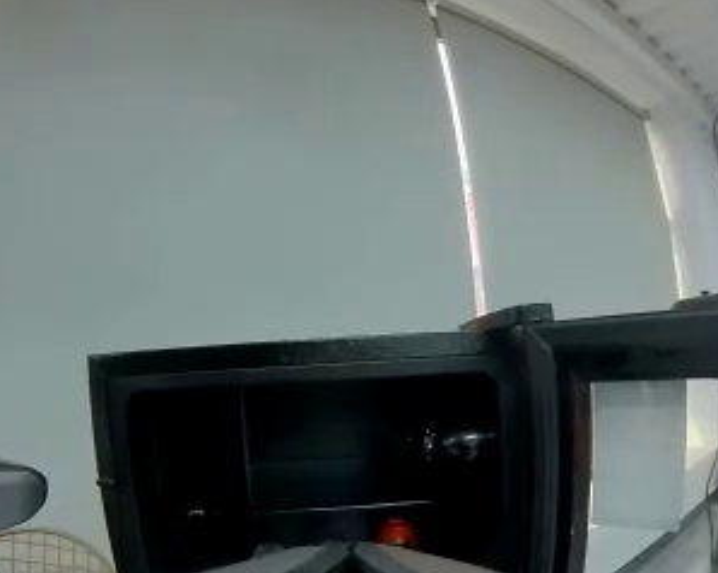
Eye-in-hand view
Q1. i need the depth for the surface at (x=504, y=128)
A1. Looks like 1410 mm.

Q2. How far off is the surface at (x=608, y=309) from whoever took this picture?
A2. Close to 1454 mm.

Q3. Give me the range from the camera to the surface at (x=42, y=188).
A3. About 794 mm from the camera.

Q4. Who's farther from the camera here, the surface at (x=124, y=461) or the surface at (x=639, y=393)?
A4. My answer is the surface at (x=124, y=461).

